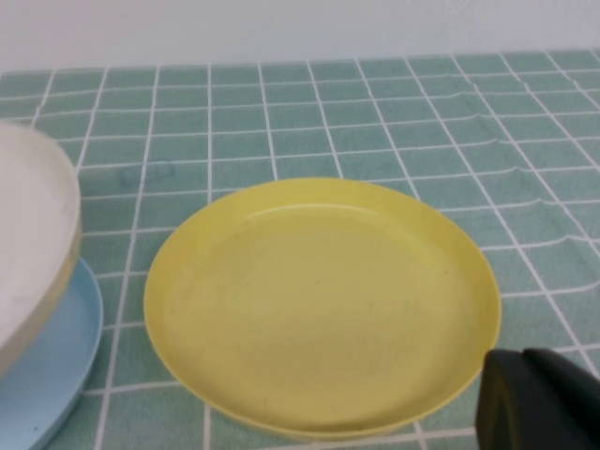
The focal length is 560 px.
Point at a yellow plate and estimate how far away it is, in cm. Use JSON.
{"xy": [318, 301], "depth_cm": 32.0}
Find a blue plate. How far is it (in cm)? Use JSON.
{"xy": [47, 365], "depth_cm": 28.9}
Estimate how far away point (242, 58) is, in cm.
52.3
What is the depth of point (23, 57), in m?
0.502
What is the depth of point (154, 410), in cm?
27.1
